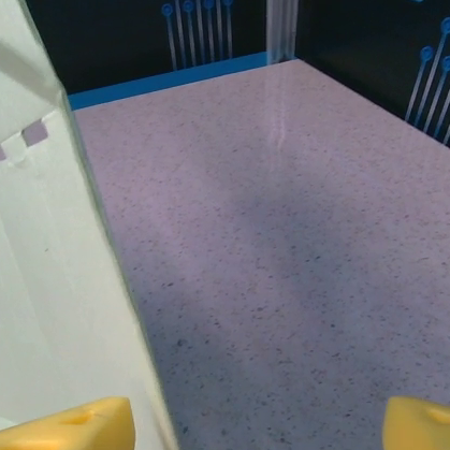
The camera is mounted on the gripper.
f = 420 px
[request] teleop check: sideways distance from claw to the paper box located at 2,279?
[reply] left by 11.4 centimeters
[request] How far away along the pointing direction is the paper box located at 2,279 from the gripper fingertips?
[reply] approx. 9.6 centimeters
